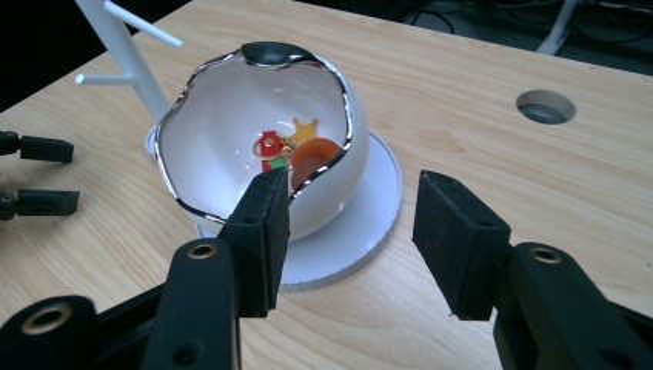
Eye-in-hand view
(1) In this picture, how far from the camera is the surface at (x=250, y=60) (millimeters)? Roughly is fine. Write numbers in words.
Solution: Two hundred one millimetres
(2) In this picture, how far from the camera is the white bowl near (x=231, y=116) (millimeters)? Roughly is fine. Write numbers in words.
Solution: Two hundred sixty-four millimetres
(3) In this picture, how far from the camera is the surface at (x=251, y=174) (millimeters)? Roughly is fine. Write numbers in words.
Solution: Two hundred seventy-three millimetres
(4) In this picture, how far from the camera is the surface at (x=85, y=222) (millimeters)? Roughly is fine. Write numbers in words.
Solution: Two hundred ninety-three millimetres
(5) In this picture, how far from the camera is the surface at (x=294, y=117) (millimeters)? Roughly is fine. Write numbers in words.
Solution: Two hundred seventy-six millimetres
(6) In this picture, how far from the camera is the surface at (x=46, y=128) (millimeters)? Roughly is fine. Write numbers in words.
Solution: Three hundred eighty-nine millimetres
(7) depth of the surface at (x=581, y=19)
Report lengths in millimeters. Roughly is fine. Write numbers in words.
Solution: One thousand four hundred ninety-eight millimetres
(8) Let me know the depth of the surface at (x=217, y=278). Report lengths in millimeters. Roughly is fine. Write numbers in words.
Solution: Sixty-two millimetres
